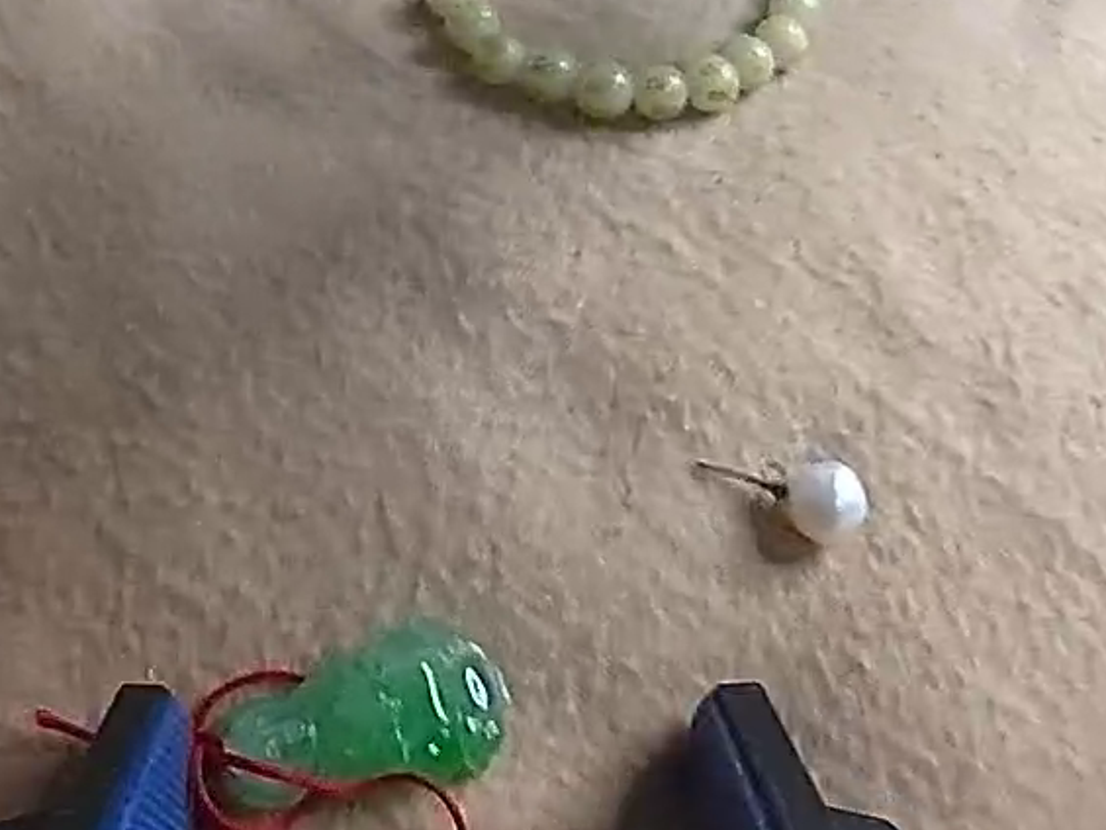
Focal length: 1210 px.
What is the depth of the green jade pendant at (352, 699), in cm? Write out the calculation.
Physical size ~ 2.5 cm
Opposite edges: (252, 696), (505, 706)
Size in the image = sqrt((505 - 252)**2 + (706 - 696)**2) = 253 px
Distance from the camera = focal length * physical size / size in the image = 1210 * 2.5 / 253 = 12.0 cm
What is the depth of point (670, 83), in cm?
15.0
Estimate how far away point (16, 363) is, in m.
0.138
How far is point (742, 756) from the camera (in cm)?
10.2
